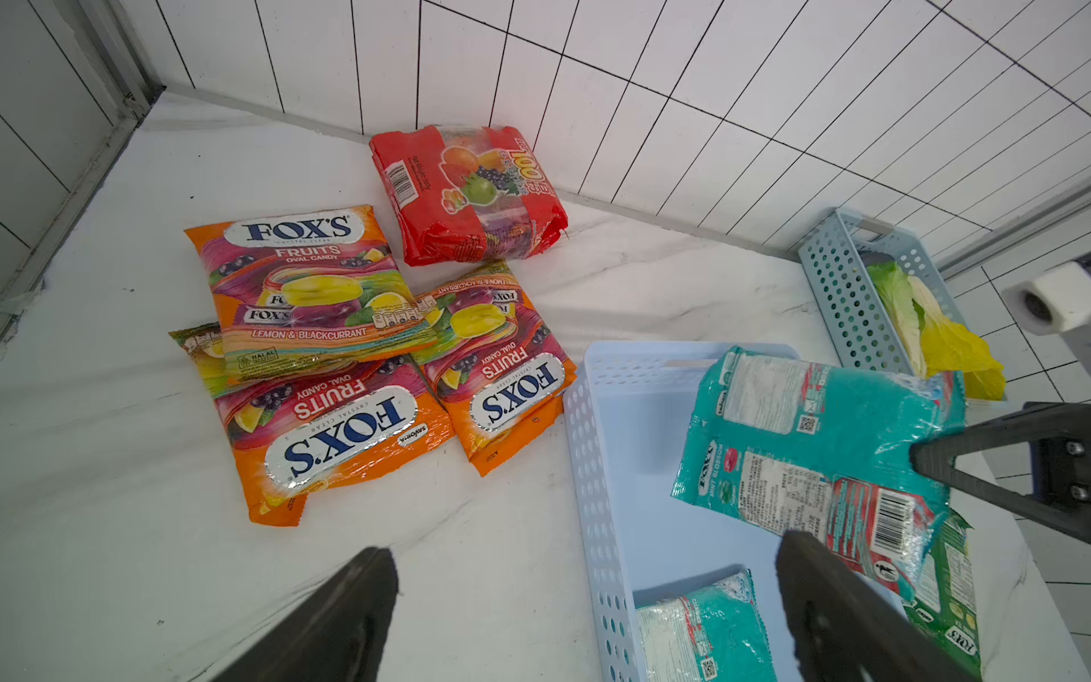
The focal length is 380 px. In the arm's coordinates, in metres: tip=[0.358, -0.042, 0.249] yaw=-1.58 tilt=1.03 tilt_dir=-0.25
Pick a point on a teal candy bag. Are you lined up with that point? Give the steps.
Teal candy bag: pixel (801, 436)
Where the gripper would land if lowered vertically: (443, 567)
Error right in the image ≈ 0.210 m
Error up in the image ≈ 0.074 m
Image right, in the arm's axes = (cos(yaw), sin(yaw)) = (cos(-1.58), sin(-1.58)) = (-0.009, -1.000)
Image up, in the arm's axes = (-sin(yaw), cos(yaw)) = (1.000, -0.009)
Move = error right × image right + error up × image up = 0.210 × (-0.009, -1.000) + 0.074 × (1.000, -0.009) = (0.072, -0.211) m
New position = tip + move = (0.358, -0.042) + (0.072, -0.211) = (0.430, -0.253) m
Distance to move = √(0.072² + (-0.211)²) = 0.223 m
Lined up (within 0.02 m)? 0.223 ≥ 0.02, so no
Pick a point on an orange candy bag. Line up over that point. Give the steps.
Orange candy bag: pixel (498, 367)
Where the gripper would land if lowered vertically: (443, 567)
Error right in the image ≈ 0.022 m
Error up in the image ≈ 0.144 m
Image right, in the arm's axes = (cos(yaw), sin(yaw)) = (cos(-1.58), sin(-1.58)) = (-0.009, -1.000)
Image up, in the arm's axes = (-sin(yaw), cos(yaw)) = (1.000, -0.009)
Move = error right × image right + error up × image up = 0.022 × (-0.009, -1.000) + 0.144 × (1.000, -0.009) = (0.144, -0.023) m
New position = tip + move = (0.358, -0.042) + (0.144, -0.023) = (0.502, -0.065) m
Distance to move = √(0.144² + (-0.023)²) = 0.146 m
Lined up before moving (within 0.02 m)? 0.146 ≥ 0.02, so no
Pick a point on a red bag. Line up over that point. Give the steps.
Red bag: pixel (475, 202)
Where the gripper would land if lowered vertically: (443, 567)
Error right in the image ≈ -0.021 m (as if seen from straight overhead; perspective puts the point's pixel right of the landing spot)
Error up in the image ≈ 0.286 m
Image right, in the arm's axes = (cos(yaw), sin(yaw)) = (cos(-1.58), sin(-1.58)) = (-0.009, -1.000)
Image up, in the arm's axes = (-sin(yaw), cos(yaw)) = (1.000, -0.009)
Move = error right × image right + error up × image up = -0.021 × (-0.009, -1.000) + 0.286 × (1.000, -0.009) = (0.286, 0.018) m
New position = tip + move = (0.358, -0.042) + (0.286, 0.018) = (0.644, -0.024) m
Distance to move = √(0.286² + 0.018²) = 0.287 m
Lined up before moving (within 0.02 m)? 0.287 ≥ 0.02, so no
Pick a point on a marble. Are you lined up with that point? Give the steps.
Marble: pixel (145, 583)
Where the gripper would land if lowered vertically: (443, 567)
Error right in the image ≈ -0.171 m
Error up in the image ≈ -0.008 m
Image right, in the arm's axes = (cos(yaw), sin(yaw)) = (cos(-1.58), sin(-1.58)) = (-0.009, -1.000)
Image up, in the arm's axes = (-sin(yaw), cos(yaw)) = (1.000, -0.009)
Move = error right × image right + error up × image up = -0.171 × (-0.009, -1.000) + (-0.008) × (1.000, -0.009) = (-0.006, 0.171) m
New position = tip + move = (0.358, -0.042) + (-0.006, 0.171) = (0.352, 0.129) m
Distance to move = √((-0.006)² + 0.171²) = 0.171 m
Lined up (within 0.02 m)? 0.171 ≥ 0.02, so no
